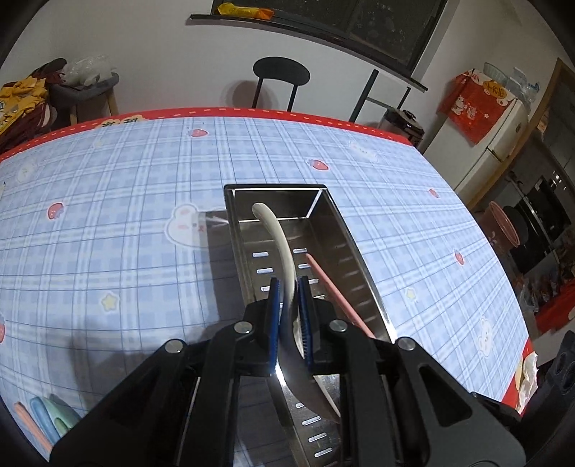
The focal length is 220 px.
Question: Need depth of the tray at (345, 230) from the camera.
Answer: 18 cm

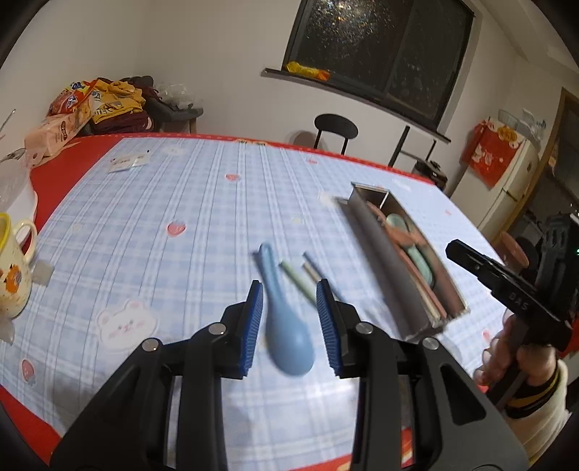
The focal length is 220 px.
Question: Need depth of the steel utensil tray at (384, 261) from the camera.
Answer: 30 cm

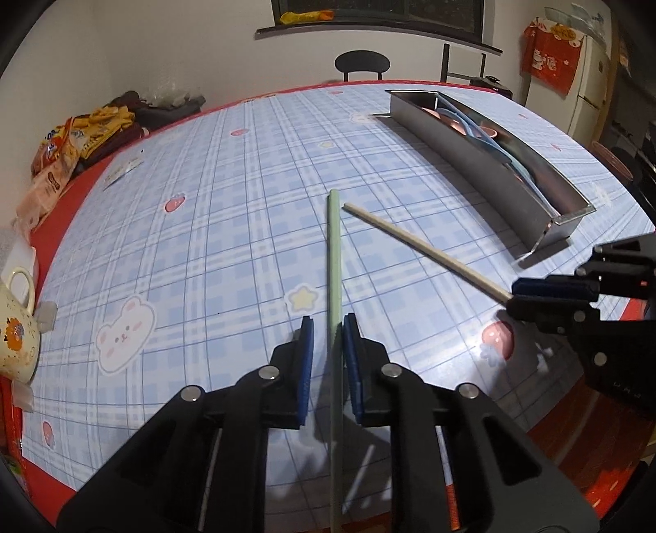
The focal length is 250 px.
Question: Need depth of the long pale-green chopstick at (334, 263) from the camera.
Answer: 15 cm

